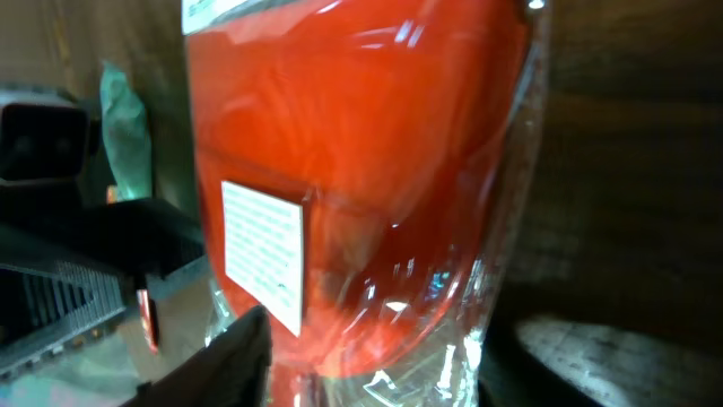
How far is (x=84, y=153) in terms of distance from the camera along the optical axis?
0.215 m

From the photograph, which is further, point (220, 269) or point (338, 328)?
point (220, 269)

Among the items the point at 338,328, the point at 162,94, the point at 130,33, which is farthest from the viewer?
the point at 130,33

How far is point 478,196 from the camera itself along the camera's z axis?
0.081 meters

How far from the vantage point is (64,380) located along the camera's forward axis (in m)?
0.883

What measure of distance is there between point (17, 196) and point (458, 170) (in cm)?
22.5

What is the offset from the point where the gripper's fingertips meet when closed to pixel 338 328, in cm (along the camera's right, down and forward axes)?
(-0.6, 0.1, 1.0)

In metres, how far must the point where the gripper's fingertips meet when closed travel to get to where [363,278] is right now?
0.015

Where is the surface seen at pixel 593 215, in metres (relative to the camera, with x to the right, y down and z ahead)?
(0.045, 0.003, 0.070)

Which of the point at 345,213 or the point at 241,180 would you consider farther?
the point at 241,180

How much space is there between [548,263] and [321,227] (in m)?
0.057

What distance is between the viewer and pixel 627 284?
0.221 ft

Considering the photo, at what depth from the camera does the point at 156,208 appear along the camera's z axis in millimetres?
220

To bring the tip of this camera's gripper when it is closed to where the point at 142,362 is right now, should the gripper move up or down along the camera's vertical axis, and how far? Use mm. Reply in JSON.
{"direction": "down", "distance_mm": 234}

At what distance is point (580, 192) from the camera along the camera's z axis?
0.071m

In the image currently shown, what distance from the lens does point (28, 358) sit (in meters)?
0.140

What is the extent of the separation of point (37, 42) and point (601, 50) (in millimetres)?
1018

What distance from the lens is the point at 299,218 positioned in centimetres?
10.8

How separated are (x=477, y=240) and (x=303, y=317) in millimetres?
58

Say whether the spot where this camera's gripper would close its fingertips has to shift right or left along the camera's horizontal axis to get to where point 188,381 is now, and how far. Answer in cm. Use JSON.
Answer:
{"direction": "left", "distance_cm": 2.7}

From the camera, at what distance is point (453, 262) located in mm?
87

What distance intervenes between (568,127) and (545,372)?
0.148ft

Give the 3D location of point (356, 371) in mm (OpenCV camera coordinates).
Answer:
(-1, 49, 106)

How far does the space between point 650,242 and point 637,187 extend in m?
0.010

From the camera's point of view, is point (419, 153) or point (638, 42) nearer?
point (638, 42)

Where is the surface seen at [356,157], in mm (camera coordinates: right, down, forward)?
(0, -11, 93)

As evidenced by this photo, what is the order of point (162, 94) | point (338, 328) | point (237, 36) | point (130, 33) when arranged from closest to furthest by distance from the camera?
point (338, 328) < point (237, 36) < point (162, 94) < point (130, 33)
